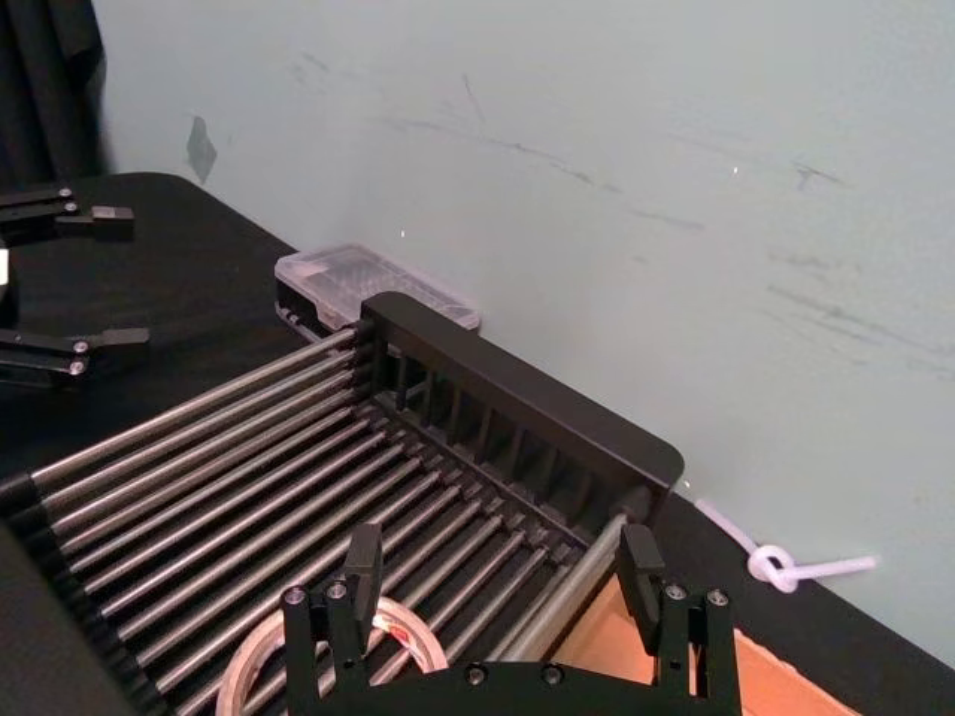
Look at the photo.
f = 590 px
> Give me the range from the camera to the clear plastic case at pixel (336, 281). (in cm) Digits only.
46.3
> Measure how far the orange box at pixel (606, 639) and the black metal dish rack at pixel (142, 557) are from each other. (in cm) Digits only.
23.5
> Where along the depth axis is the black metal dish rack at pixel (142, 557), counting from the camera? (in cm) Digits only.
28.4
